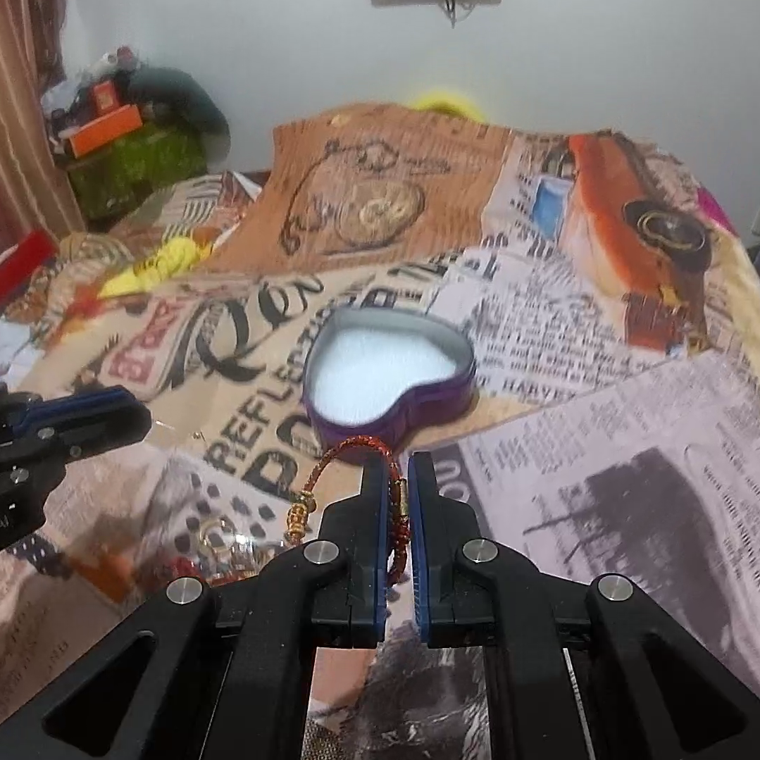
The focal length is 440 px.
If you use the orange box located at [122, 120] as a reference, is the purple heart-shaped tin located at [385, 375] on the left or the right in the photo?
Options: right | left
right
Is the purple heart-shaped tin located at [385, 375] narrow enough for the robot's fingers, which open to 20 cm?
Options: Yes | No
Yes
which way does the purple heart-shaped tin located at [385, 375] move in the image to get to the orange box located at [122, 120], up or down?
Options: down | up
up
